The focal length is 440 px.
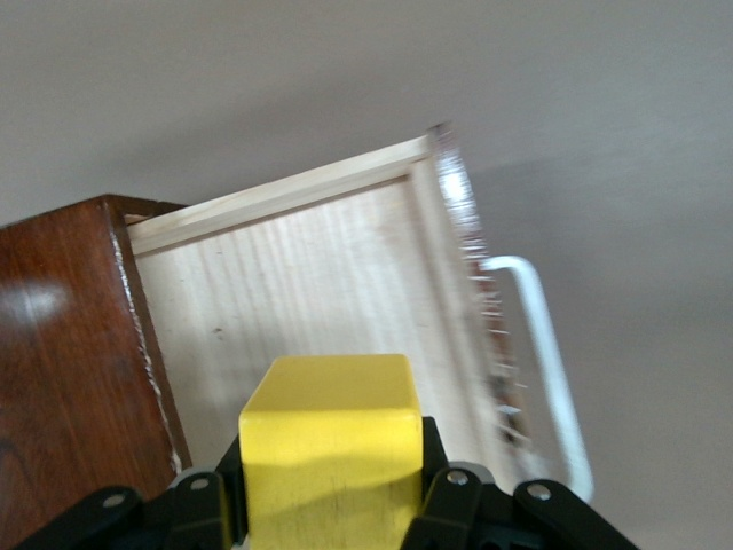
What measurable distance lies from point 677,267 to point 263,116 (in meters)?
0.398

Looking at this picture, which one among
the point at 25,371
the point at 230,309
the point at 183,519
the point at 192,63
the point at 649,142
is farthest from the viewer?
the point at 192,63

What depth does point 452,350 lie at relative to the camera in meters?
0.299

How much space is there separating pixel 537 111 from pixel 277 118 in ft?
0.781

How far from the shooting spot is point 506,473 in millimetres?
282

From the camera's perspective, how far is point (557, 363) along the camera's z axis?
0.401 m

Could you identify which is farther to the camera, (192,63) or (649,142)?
(192,63)

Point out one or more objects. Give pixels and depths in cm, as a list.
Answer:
- drawer (299,298): 31.2 cm
- yellow block (330,431): 13.1 cm

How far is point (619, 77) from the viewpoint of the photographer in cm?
37.6

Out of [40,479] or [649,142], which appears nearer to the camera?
[40,479]

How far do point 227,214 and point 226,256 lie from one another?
1.96 inches

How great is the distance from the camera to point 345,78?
41.0cm

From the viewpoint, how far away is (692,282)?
380 mm

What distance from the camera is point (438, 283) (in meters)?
0.296

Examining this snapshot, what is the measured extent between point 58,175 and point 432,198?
1.363 ft

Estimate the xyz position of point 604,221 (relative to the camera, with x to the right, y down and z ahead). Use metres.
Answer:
(0.206, -0.048, 0.387)

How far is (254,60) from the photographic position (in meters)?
0.421

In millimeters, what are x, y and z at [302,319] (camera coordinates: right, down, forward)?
(-47, 30, 312)
